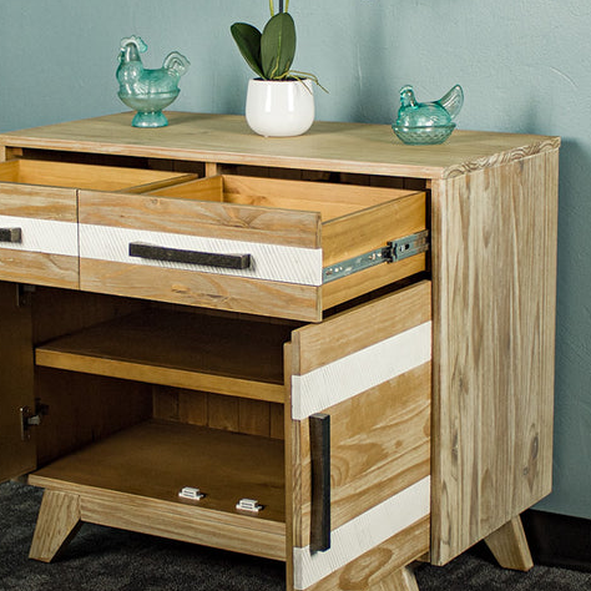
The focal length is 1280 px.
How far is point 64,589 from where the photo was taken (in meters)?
2.21

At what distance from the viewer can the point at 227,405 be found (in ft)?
8.24

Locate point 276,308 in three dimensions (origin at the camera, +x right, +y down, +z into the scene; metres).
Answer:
(-0.03, 0.02, 1.71)

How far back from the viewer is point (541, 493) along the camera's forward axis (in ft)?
7.44

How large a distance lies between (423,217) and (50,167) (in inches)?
28.5

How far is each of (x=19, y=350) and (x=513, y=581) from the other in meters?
0.95

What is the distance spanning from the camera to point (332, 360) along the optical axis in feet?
5.50

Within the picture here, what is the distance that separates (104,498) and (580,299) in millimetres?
888

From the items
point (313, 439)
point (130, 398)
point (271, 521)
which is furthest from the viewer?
point (130, 398)

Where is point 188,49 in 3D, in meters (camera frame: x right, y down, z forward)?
(-0.21, -0.49, 2.52)

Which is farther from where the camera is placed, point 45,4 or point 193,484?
point 45,4

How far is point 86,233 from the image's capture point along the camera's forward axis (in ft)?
6.05

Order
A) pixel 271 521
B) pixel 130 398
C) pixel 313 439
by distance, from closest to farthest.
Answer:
pixel 313 439
pixel 271 521
pixel 130 398

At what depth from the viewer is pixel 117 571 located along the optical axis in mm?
2286

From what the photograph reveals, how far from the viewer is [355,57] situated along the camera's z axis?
2.35m

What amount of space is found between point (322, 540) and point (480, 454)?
0.45 meters

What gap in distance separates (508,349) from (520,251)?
6.3 inches

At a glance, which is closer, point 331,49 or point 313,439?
point 313,439

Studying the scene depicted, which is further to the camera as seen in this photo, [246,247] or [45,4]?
[45,4]

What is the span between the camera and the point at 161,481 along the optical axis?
7.30 ft

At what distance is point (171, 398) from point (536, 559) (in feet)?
2.55

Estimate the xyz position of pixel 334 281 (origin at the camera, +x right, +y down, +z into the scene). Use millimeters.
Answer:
(52, -19, 1704)

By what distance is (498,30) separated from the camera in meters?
2.22
